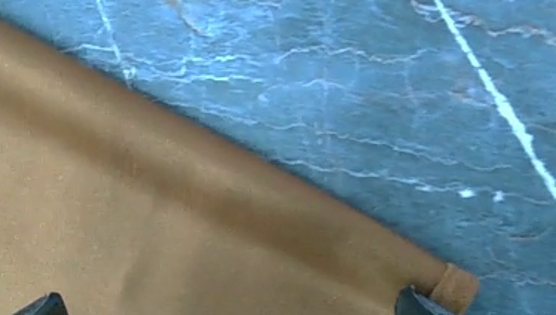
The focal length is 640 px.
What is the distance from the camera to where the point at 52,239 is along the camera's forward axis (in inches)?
6.73

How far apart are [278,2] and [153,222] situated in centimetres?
6.4

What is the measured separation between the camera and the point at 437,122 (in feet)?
0.511

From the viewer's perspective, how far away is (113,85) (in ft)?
0.557

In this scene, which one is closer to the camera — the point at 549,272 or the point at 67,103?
the point at 549,272

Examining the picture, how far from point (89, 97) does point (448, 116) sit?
0.299 feet

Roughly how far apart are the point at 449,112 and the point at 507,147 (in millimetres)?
15

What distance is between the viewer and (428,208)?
0.155 metres

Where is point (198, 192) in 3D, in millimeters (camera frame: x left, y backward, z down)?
(21, -165, 9)

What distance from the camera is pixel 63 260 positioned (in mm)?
170

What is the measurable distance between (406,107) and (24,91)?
10.1cm

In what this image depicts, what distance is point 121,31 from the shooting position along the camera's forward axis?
170 millimetres

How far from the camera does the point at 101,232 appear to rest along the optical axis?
169 mm

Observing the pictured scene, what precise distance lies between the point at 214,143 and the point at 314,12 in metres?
0.040

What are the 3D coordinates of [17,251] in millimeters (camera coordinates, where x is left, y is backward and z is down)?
(73, -172, 26)

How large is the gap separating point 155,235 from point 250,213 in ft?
0.086

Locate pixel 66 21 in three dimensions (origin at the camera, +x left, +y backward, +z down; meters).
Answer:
(0.056, -0.173, -0.036)

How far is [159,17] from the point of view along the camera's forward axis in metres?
0.168

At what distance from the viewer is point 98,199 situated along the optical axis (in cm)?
16.9
